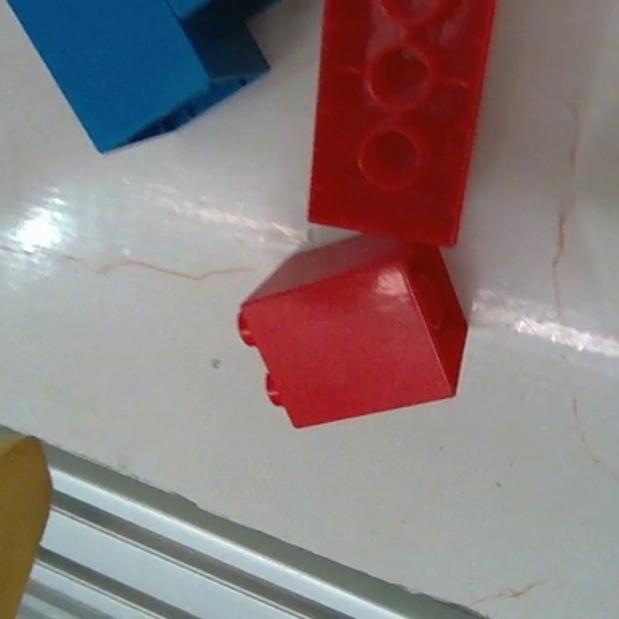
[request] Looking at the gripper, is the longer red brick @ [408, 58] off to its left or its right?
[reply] right
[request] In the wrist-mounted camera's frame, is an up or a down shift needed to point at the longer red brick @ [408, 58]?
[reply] up
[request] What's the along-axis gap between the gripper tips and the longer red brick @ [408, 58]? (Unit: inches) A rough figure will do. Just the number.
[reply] 2
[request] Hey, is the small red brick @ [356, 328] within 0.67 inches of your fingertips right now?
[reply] No
